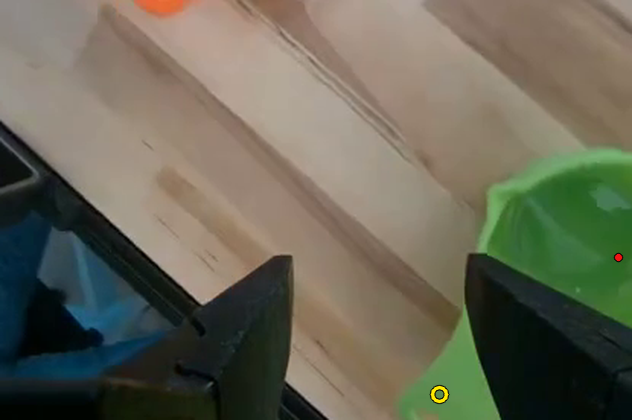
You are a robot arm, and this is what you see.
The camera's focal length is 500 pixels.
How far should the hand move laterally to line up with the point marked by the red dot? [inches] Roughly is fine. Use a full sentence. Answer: The sideways correction needed to align the end effector with the point marked by the red dot is 4 inches to the right.
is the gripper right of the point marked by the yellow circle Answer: no
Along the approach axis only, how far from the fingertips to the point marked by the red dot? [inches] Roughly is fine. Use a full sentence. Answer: Measured along the approach axis, the fingertips are short of the point marked by the red dot by 3 inches.
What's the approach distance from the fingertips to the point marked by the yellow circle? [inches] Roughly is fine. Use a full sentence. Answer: In the gripper's forward direction, the gap from the tips to the point marked by the yellow circle measures 2 inches.
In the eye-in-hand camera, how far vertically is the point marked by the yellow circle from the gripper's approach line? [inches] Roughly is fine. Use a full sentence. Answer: The vertical component of the point marked by the yellow circle's offset from the gripper axis, in the wrist image, is 3 inches down.
